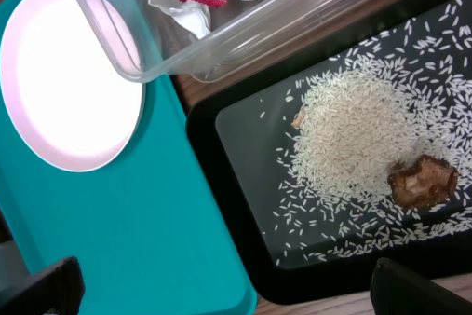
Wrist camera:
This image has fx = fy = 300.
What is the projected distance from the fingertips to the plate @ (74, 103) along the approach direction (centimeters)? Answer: 25.4 centimeters
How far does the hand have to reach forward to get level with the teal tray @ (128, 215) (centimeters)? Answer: 21.5 centimeters
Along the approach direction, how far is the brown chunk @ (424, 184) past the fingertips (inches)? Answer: 4.8 inches
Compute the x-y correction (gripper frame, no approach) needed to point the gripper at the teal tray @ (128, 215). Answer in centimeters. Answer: 11.2 centimeters to the left / 12.7 centimeters down
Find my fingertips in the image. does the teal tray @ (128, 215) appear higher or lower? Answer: Higher
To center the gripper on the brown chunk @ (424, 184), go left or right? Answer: Right
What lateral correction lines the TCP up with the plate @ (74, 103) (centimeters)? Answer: 16.8 centimeters to the left
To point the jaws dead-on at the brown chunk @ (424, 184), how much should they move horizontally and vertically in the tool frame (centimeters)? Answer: 14.5 centimeters to the right / 3.4 centimeters down
